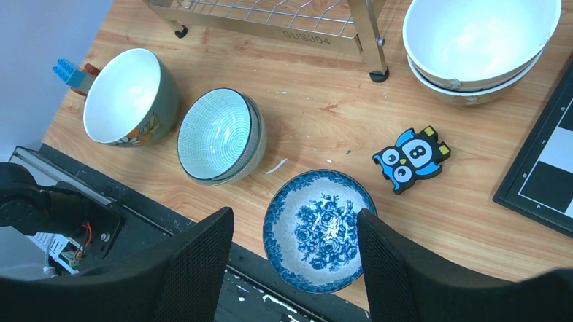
Prompt: If the robot turns its camera a little to the right, does the black-and-white chessboard @ column 560, row 186 move toward the middle of the view?
Response: Yes

Prompt: Panning which way, left or right, would carry the owl toy out of view before it ever reaches the centre?
Response: Left

Prompt: In a list sorted by decreasing x-coordinate, would an object exactly at the image centre come after or before the black-and-white chessboard @ column 560, row 186?
Response: After

